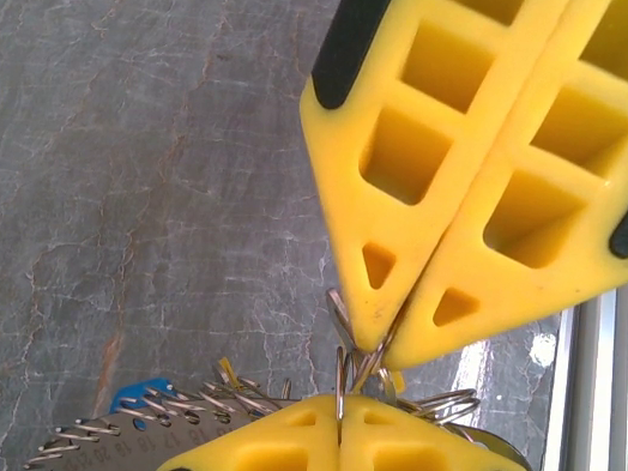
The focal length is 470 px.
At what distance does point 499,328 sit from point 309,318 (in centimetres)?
15.9

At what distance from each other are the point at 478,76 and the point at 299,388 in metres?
0.168

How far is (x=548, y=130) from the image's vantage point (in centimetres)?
6.3

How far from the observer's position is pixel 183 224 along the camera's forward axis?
232mm

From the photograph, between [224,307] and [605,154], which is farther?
[224,307]

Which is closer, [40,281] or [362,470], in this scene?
[362,470]

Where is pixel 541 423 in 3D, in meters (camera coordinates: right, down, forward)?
(0.104, 0.086, 0.209)

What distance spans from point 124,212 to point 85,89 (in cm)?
8.3

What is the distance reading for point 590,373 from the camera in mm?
226

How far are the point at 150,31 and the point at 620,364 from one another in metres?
0.323

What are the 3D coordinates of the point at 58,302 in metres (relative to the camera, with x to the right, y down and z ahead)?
(-0.110, 0.029, 0.205)

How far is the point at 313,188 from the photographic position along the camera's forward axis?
9.97 inches

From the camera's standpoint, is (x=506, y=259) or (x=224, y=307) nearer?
(x=506, y=259)

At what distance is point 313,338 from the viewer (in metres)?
0.213

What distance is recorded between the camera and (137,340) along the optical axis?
20.2 centimetres

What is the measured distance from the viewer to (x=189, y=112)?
0.266 meters

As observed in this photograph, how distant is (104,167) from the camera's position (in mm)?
241
